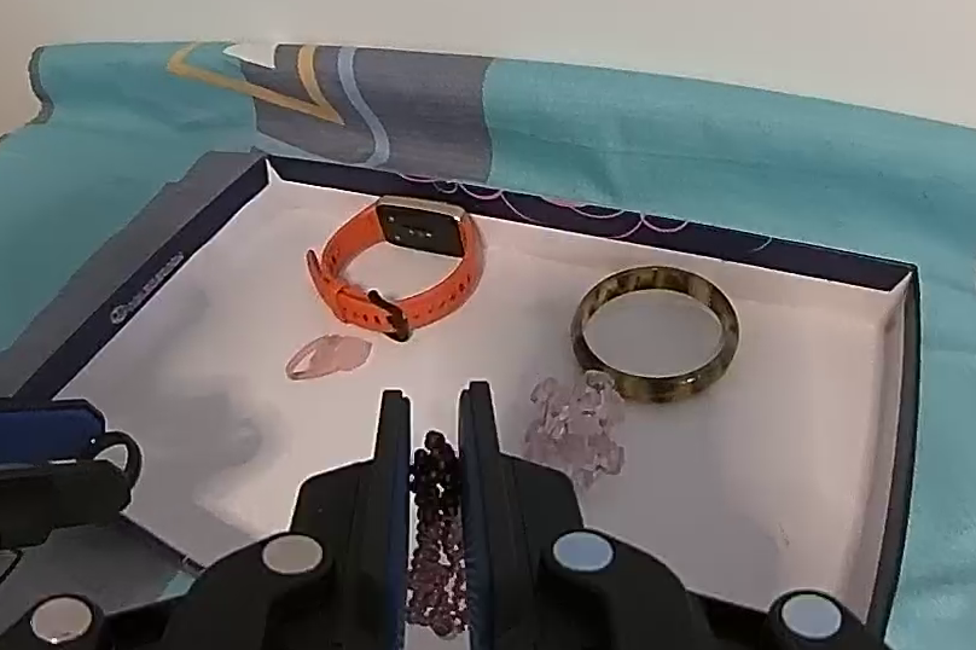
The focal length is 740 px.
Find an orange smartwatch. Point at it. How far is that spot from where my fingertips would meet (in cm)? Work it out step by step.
Where the fingertips would meet: at (434, 432), depth ≈ 12.9 cm
Orange smartwatch: at (413, 225), depth ≈ 31.8 cm
Ahead = object depth - fingertip depth = 31.8 - 12.9 = 18.9 cm
Right of the fingertips ≈ -0.7 cm
Down from the fingertips ≈ -3.8 cm
Total distance = √(ahead² + right² + down²) = √(18.9² + (-0.7)² + (-3.8)²) = 19.3 cm
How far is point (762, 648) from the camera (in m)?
0.065
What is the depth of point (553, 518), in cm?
8.8
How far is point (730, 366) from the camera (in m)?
0.245
